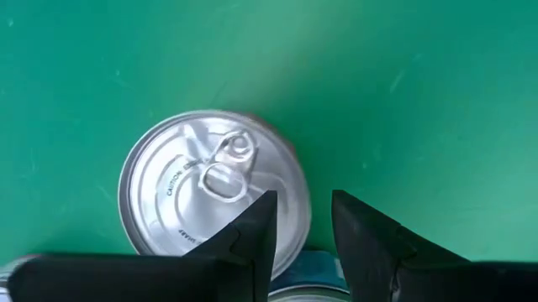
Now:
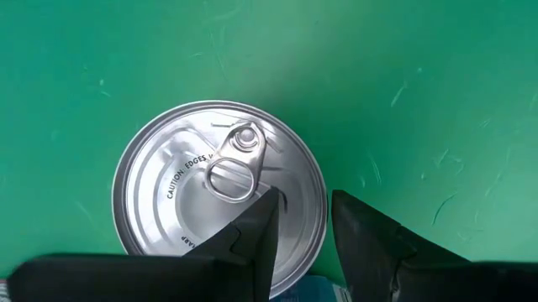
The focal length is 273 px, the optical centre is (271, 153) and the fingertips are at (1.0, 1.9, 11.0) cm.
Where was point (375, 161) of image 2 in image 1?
[375, 145]
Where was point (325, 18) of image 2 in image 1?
[323, 13]
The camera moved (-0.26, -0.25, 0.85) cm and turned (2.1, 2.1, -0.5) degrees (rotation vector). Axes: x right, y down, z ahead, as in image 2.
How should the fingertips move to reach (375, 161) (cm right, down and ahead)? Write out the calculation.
In image 1: (375, 145)
Lens distortion: small
With the camera's turn undone = (375, 145) rotated by (-2.1, -2.1, 0.5) degrees = (364, 156)
Shift in x = 364 - 375 = -11 px
Pixels from centre = 364 - 271 = 93 px
Depth = (focal length * move right - pixels from centre * move ahead) / shift = (273 * (-0.26) - 93 * 0.85) / (-11) = (-70.98 - 79.05) / (-11) = -150.03 / (-11) = 13.6 cm
Right of the camera = (x - centre x) * depth / focal length = (375 - 271) * 13.6 / 273 = 5.2 cm
Down from the camera = (y - centre y) * depth / focal length = (161 - 153) * 13.6 / 273 = 0.4 cm
From the fingertips = (right, down, depth) - fingertips = (5.2, 0.4, 13.6) - (1.0, 1.9, 11.0) = (4.2, -1.5, 2.6) cm
Between the fingers? no
